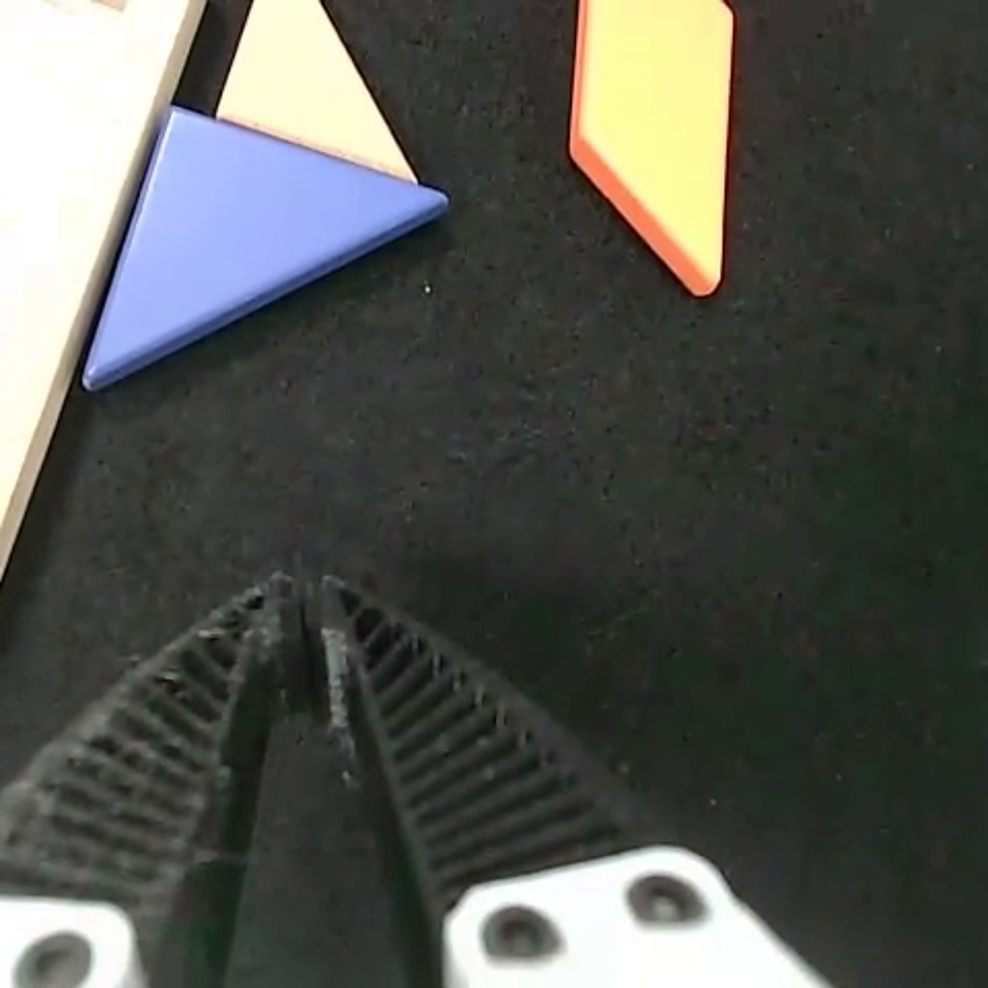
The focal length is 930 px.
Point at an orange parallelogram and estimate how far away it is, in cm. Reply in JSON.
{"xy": [655, 122], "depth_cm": 16.2}
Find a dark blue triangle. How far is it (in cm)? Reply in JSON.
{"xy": [256, 227], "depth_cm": 15.1}
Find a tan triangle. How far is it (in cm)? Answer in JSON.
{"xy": [305, 81], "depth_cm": 15.4}
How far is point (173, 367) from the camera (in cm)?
15.7
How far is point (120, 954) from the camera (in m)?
0.07
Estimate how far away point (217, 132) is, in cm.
15.2
